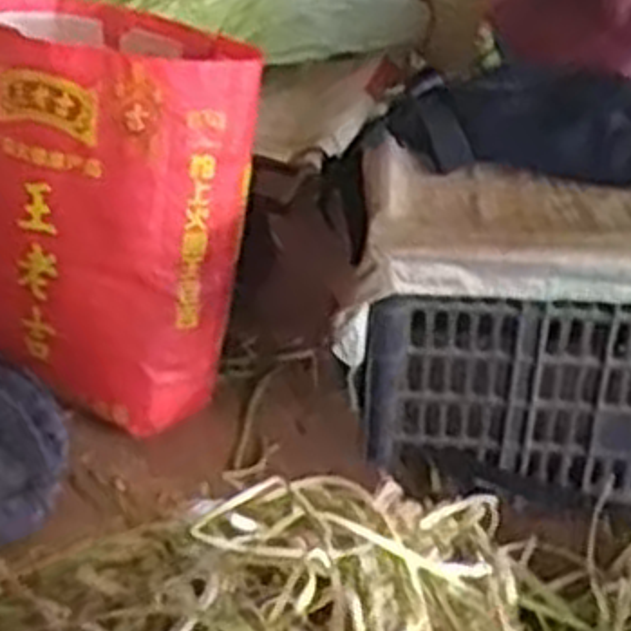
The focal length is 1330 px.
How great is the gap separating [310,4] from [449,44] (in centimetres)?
20.7

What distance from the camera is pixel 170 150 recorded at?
1.247 m

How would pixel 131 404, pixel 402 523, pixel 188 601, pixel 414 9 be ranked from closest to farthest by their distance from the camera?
pixel 188 601 < pixel 402 523 < pixel 131 404 < pixel 414 9

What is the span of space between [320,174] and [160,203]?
1.162 ft

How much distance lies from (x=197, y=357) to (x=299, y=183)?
31.2cm

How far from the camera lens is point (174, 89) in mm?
1228

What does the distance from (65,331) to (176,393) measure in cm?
13.5

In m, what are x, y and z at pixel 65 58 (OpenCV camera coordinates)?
(-0.235, -0.242, 1.241)

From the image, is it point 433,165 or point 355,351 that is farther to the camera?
point 433,165

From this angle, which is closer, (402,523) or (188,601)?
(188,601)

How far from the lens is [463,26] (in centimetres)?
189.1

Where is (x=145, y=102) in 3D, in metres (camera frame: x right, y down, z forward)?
(-0.161, -0.202, 1.250)

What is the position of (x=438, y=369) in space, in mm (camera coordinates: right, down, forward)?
(114, 51, 1255)

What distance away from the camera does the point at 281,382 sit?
147.4 cm

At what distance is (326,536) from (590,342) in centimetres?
60.2

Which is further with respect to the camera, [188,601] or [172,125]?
[172,125]

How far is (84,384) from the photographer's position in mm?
1403

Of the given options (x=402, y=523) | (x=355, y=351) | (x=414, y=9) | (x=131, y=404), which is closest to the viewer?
(x=402, y=523)

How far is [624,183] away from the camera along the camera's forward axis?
1.348 meters

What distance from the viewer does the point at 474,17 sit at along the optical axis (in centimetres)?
189.3

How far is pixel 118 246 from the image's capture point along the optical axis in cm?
132.6

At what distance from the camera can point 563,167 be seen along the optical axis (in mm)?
1397

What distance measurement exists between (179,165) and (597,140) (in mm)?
436
